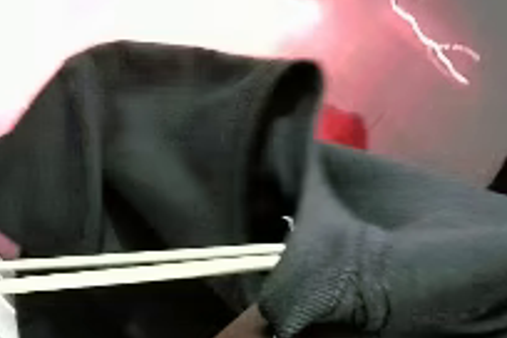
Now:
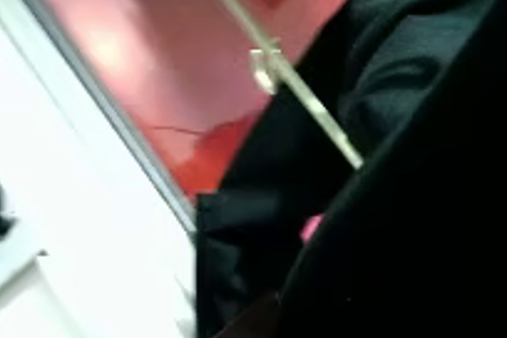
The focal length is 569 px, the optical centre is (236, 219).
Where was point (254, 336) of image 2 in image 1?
on the gripper
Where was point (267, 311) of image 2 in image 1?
on the gripper
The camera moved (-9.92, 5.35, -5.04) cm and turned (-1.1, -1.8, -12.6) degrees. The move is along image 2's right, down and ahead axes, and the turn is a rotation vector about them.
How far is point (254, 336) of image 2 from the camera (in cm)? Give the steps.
Same point in image 1: it moves with the camera, so can't triangulate
Estimated depth ~ 12.8 cm
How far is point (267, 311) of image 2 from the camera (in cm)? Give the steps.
Same point in image 1: it moves with the camera, so can't triangulate
Estimated depth ~ 14.4 cm
